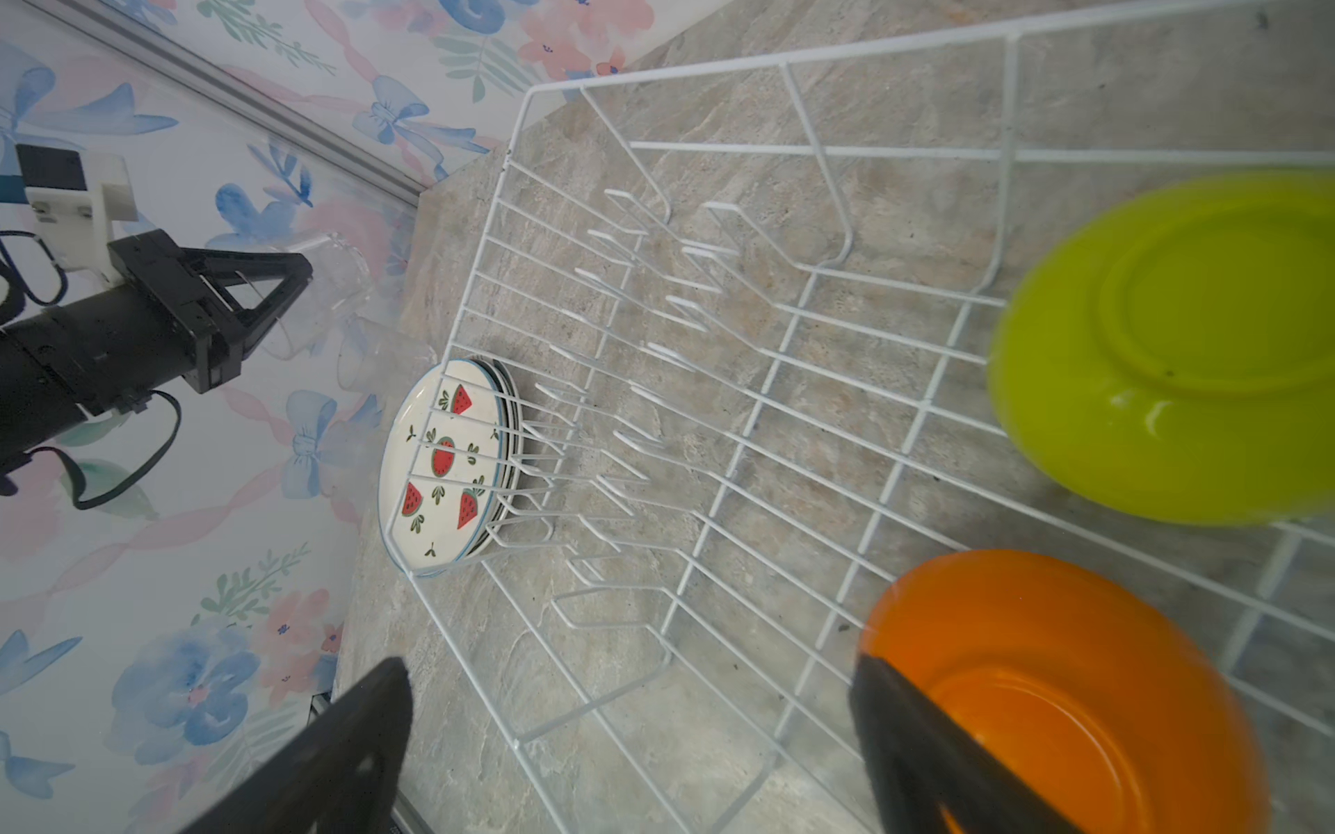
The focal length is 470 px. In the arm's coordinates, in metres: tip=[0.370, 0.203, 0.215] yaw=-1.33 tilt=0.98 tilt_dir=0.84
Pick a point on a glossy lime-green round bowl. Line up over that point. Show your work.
Glossy lime-green round bowl: at (1161, 369)
Where the gripper would land: (871, 609)
Error right in the image ≈ 0.106 m
Error up in the image ≈ 0.071 m
Image right, in the arm's axes = (cos(yaw), sin(yaw)) = (cos(-1.33), sin(-1.33)) = (0.238, -0.971)
Image up, in the arm's axes = (-sin(yaw), cos(yaw)) = (0.971, 0.238)
Move = error right · image right + error up · image up = 0.106 · (0.238, -0.971) + 0.071 · (0.971, 0.238) = (0.094, -0.086) m
Target = tip + move = (0.370, 0.203) + (0.094, -0.086) = (0.464, 0.117) m
Length of the move = √(0.094² + (-0.086)²) = 0.127 m
Lined up already (within 0.02 m)? 0.127 ≥ 0.02, so no
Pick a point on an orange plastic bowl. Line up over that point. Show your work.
Orange plastic bowl: at (1068, 675)
Where the gripper would land: (871, 609)
Error right in the image ≈ 0.071 m
Error up in the image ≈ -0.009 m
Image right, in the arm's axes = (cos(yaw), sin(yaw)) = (cos(-1.33), sin(-1.33)) = (0.238, -0.971)
Image up, in the arm's axes = (-sin(yaw), cos(yaw)) = (0.971, 0.238)
Move = error right · image right + error up · image up = 0.071 · (0.238, -0.971) + (-0.009) · (0.971, 0.238) = (0.008, -0.071) m
Target = tip + move = (0.370, 0.203) + (0.008, -0.071) = (0.378, 0.132) m
Length of the move = √(0.008² + (-0.071)²) = 0.071 m
Lined up already (within 0.02 m)? 0.071 ≥ 0.02, so no
